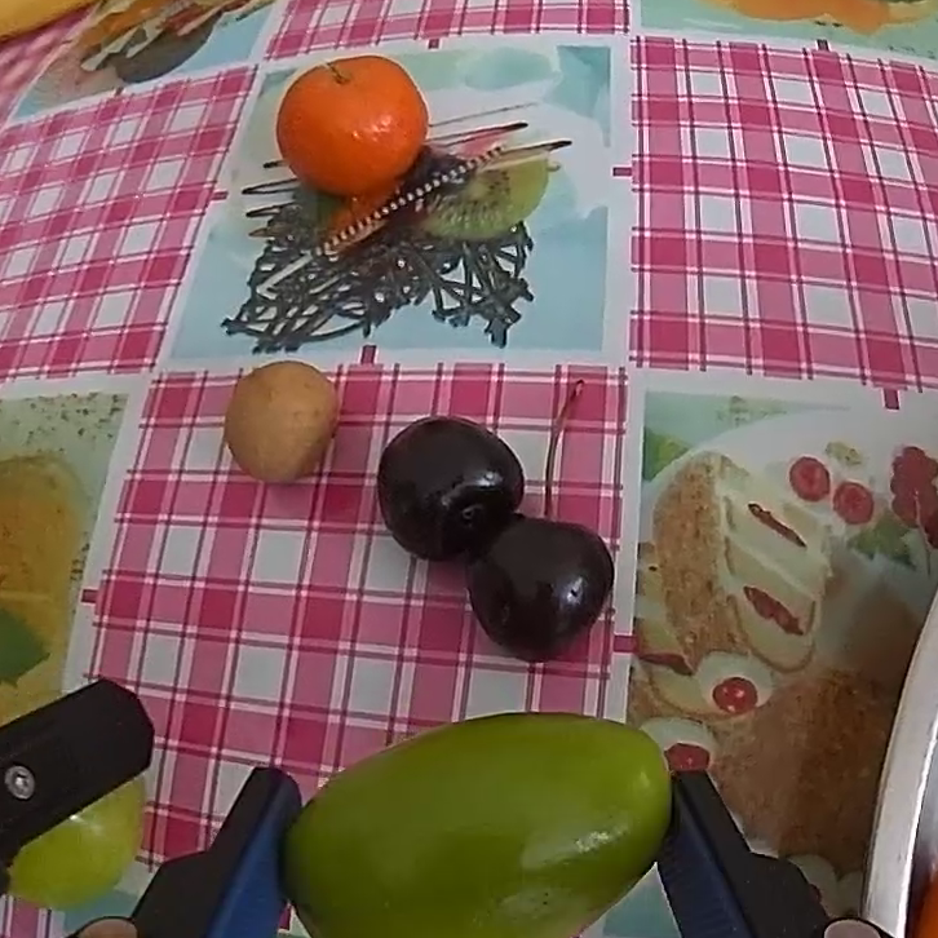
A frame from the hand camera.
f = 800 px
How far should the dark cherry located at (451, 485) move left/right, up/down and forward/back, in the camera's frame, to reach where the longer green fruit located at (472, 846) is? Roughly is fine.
right: 0 centimetres / down: 5 centimetres / back: 5 centimetres
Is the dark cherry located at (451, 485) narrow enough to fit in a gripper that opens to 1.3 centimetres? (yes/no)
no
